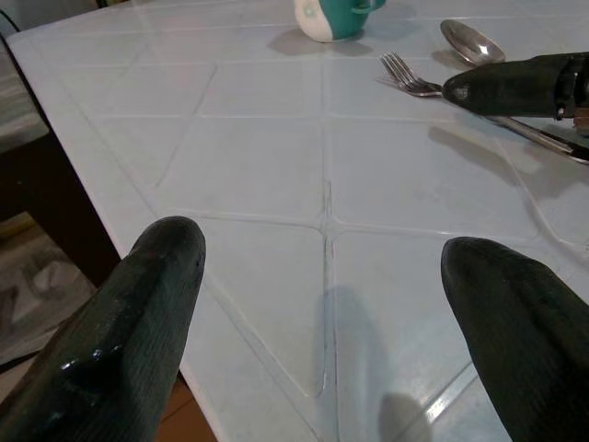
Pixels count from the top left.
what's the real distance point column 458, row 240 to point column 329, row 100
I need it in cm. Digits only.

22.6

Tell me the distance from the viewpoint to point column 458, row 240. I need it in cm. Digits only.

10.0

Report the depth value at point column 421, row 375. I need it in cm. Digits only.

14.5

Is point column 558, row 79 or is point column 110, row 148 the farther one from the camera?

point column 110, row 148

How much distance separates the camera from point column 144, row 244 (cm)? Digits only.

8.2

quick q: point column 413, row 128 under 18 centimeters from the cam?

No.

